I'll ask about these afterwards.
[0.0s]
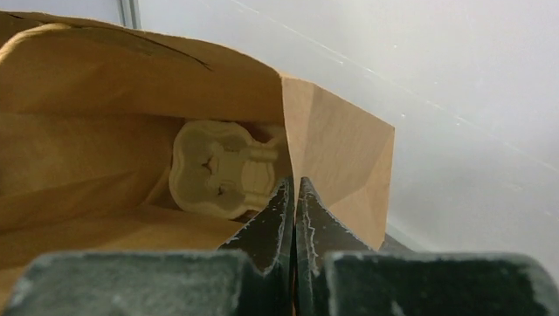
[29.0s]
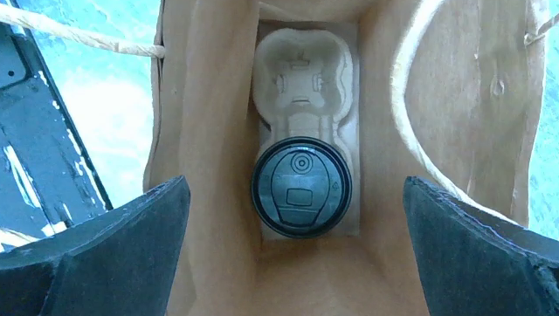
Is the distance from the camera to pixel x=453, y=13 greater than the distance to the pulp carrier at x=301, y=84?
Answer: no
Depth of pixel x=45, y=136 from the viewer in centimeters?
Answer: The estimated depth of pixel x=45, y=136 from the camera is 42.3 centimetres.
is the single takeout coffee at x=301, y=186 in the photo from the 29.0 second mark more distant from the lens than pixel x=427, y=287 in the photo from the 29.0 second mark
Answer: yes
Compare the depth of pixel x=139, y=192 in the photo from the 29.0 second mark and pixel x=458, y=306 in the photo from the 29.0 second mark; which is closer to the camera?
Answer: Between pixel x=139, y=192 in the photo from the 29.0 second mark and pixel x=458, y=306 in the photo from the 29.0 second mark, the one more in the foreground is pixel x=458, y=306 in the photo from the 29.0 second mark.
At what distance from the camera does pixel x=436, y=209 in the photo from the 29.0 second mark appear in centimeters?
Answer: The depth of pixel x=436, y=209 in the photo from the 29.0 second mark is 11.2 centimetres.
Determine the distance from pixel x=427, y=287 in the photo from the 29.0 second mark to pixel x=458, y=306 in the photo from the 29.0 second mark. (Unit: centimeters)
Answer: The distance of pixel x=427, y=287 in the photo from the 29.0 second mark from pixel x=458, y=306 in the photo from the 29.0 second mark is about 2.4 centimetres.
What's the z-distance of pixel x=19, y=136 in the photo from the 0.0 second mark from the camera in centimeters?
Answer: Measured from the camera, pixel x=19, y=136 in the photo from the 0.0 second mark is 24.1 centimetres away.
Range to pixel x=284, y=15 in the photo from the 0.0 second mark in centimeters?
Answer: The depth of pixel x=284, y=15 in the photo from the 0.0 second mark is 57.7 centimetres.
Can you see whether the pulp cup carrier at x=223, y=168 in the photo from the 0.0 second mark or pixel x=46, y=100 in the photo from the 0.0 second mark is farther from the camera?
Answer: Between the pulp cup carrier at x=223, y=168 in the photo from the 0.0 second mark and pixel x=46, y=100 in the photo from the 0.0 second mark, the more distant from the lens is the pulp cup carrier at x=223, y=168 in the photo from the 0.0 second mark.
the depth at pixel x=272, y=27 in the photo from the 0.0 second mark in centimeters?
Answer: Pixel x=272, y=27 in the photo from the 0.0 second mark sits 60.2 centimetres from the camera.
